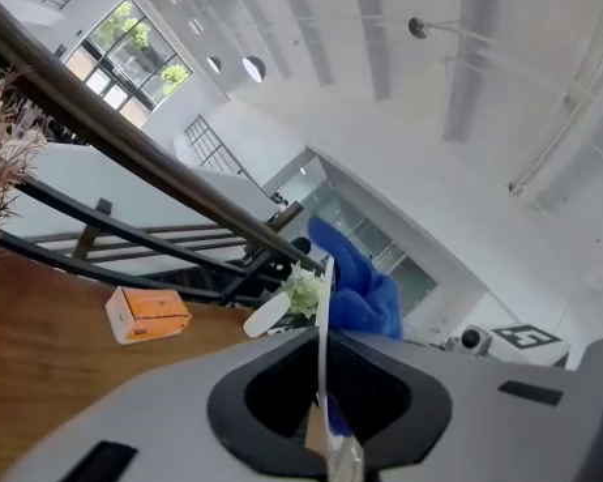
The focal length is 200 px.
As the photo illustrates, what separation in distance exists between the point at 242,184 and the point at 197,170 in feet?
1.89

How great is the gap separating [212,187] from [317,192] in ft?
14.73

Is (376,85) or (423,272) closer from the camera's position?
(376,85)

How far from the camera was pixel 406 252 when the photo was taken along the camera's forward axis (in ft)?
12.80

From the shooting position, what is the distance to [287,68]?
13.164ft

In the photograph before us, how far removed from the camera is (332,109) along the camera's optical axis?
132.52 inches

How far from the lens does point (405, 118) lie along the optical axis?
2664 millimetres

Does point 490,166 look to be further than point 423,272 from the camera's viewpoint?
No

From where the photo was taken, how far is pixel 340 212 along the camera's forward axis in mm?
4846

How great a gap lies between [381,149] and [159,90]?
6.84 m

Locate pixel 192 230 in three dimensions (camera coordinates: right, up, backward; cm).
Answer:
(-128.2, 11.4, -218.6)

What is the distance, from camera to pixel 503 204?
5.673 ft

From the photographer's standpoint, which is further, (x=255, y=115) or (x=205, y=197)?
(x=255, y=115)

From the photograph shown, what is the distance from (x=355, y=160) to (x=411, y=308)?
311.9cm

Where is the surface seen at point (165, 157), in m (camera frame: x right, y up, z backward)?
(-0.303, 0.179, -0.371)

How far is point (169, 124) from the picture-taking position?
5.36 m

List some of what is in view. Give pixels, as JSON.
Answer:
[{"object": "plate", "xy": [321, 332]}]

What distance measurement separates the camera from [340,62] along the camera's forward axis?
2872 millimetres
